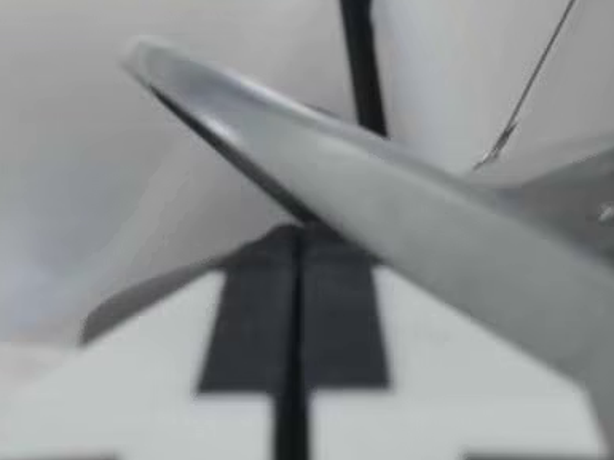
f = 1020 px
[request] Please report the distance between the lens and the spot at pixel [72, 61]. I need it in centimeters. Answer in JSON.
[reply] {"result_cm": 86}
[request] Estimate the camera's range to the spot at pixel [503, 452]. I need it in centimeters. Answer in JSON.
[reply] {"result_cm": 7}
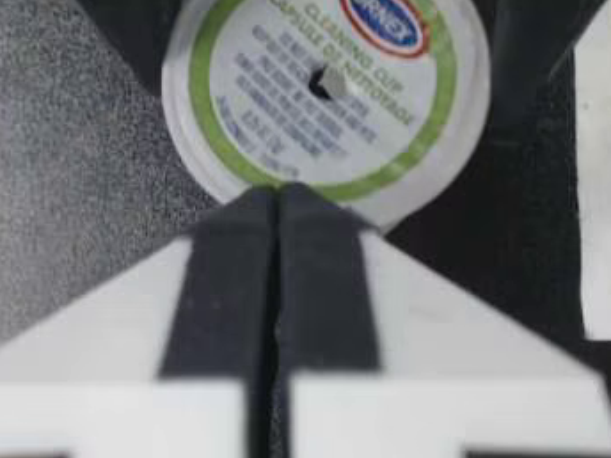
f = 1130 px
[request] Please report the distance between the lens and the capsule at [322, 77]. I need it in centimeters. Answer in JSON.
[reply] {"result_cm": 17}
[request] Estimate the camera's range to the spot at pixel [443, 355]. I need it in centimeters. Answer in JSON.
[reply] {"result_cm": 8}
